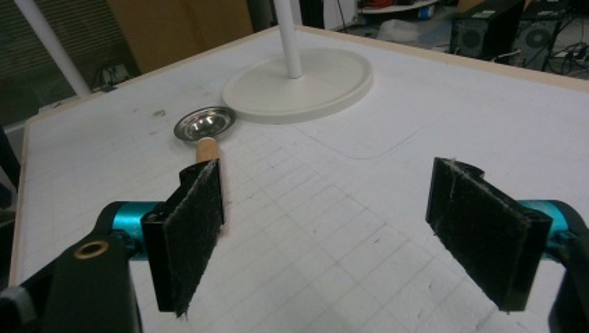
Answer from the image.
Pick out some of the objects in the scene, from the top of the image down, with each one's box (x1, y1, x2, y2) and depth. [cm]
black computer tower: [449, 0, 524, 64]; 135.7 cm
black computer tower: [510, 0, 568, 71]; 126.8 cm
white round stand base: [222, 49, 372, 123]; 38.9 cm

